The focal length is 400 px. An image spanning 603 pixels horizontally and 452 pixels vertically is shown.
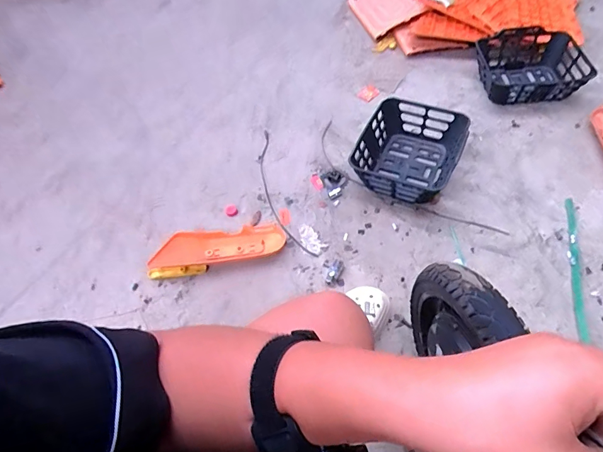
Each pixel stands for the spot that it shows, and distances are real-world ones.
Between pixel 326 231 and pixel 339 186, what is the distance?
0.164 meters

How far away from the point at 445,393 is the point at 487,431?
0.026 m

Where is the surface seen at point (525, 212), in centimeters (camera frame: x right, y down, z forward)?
(63.4, -3.9, 107.9)

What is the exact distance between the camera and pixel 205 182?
4.026 feet

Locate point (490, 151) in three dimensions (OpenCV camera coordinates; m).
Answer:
(0.603, -0.238, 1.225)

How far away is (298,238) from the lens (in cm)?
108.2

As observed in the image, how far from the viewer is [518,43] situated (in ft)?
4.661

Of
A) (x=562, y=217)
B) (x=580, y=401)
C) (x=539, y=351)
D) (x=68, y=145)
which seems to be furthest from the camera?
(x=68, y=145)

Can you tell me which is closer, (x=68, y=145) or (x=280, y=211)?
(x=280, y=211)

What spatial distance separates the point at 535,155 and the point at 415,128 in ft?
1.270

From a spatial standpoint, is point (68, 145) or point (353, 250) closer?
point (353, 250)

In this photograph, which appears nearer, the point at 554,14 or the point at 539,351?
the point at 539,351

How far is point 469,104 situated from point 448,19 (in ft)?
1.438

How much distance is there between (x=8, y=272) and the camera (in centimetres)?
124.8

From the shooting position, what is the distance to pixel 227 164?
1.251 meters

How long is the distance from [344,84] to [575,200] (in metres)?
0.851

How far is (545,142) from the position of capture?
1.234m

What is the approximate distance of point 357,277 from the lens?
1.010 metres

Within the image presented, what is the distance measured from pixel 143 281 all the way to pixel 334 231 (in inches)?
20.40

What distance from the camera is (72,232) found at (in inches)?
47.88

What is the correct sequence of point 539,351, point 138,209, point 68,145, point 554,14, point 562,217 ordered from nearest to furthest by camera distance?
1. point 539,351
2. point 562,217
3. point 138,209
4. point 68,145
5. point 554,14

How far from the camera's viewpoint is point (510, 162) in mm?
1194

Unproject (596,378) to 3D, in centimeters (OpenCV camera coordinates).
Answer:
(14.3, 7.4, 18.3)
